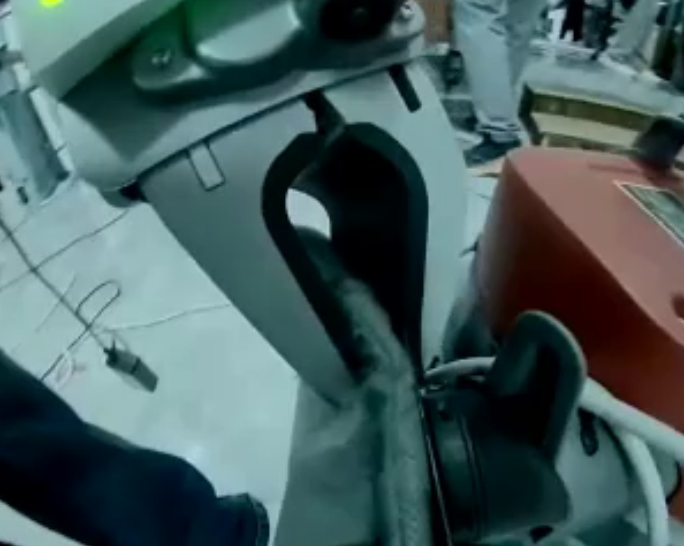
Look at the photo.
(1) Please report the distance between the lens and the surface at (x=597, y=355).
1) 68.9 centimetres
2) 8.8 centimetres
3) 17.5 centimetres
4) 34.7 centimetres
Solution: 2
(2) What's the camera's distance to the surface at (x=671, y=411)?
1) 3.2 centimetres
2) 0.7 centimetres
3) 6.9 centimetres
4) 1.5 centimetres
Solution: 3
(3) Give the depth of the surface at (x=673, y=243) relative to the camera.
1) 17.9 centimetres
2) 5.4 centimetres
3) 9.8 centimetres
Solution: 3
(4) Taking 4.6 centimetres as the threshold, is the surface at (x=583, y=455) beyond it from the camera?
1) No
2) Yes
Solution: 2
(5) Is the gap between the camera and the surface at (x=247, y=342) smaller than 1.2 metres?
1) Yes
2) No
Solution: 1
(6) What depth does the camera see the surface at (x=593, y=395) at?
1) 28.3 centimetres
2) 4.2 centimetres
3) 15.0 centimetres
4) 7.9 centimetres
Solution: 4
